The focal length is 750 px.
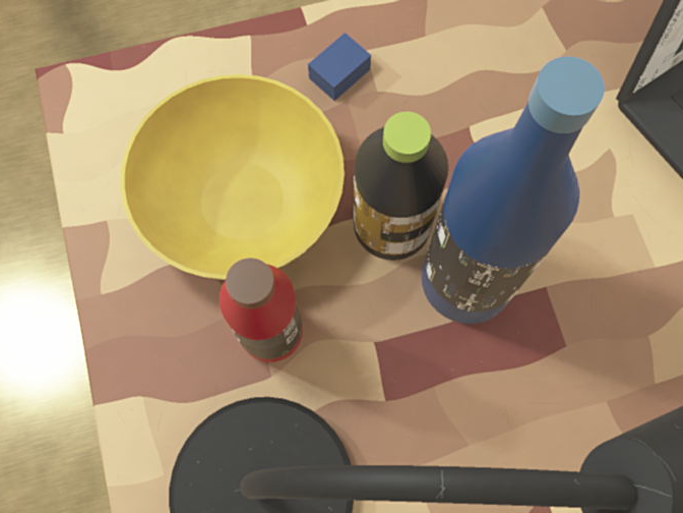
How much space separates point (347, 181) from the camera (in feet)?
2.120

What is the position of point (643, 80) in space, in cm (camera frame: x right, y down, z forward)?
(26.0, -15.1, 64.0)

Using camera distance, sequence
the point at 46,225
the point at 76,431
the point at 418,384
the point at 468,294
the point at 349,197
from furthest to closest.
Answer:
the point at 46,225 > the point at 76,431 > the point at 349,197 > the point at 418,384 > the point at 468,294

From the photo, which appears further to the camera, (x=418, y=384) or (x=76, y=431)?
(x=76, y=431)

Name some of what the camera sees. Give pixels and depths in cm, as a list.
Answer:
- bowl (232, 174): 64.4 cm
- bottle (511, 197): 40.2 cm

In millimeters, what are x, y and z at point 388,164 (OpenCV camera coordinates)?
(31, -61, 497)

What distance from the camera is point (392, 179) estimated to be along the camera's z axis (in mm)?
502

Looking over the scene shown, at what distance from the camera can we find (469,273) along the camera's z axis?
1.612 ft

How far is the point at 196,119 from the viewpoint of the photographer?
0.630 meters

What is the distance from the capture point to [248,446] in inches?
22.03

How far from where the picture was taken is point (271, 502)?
1.794ft

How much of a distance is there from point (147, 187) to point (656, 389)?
43.7 cm

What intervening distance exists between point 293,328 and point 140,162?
190 millimetres

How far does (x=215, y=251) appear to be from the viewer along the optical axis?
0.616 meters

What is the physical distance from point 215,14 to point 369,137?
49.88 inches

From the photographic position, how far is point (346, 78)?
0.655 meters

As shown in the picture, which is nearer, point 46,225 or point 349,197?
point 349,197

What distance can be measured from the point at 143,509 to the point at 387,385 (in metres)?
0.206
